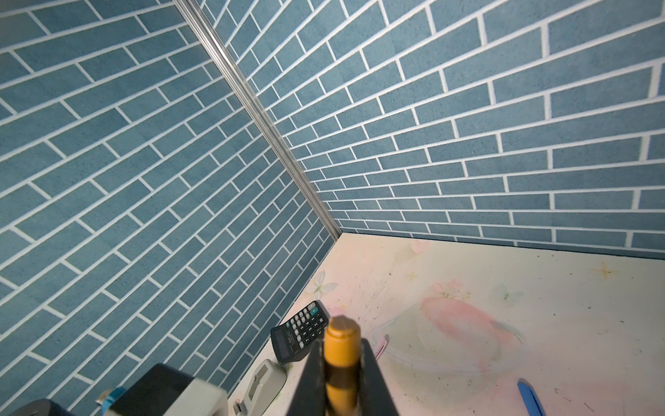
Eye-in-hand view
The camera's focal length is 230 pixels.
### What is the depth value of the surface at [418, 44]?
Approximately 0.370 m

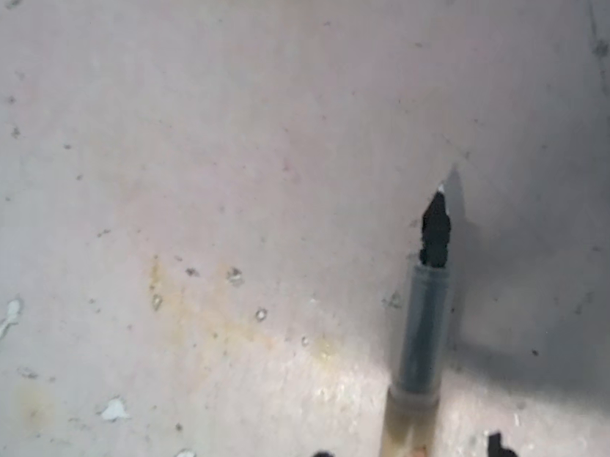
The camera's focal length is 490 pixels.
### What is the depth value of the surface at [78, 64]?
Approximately 0.128 m

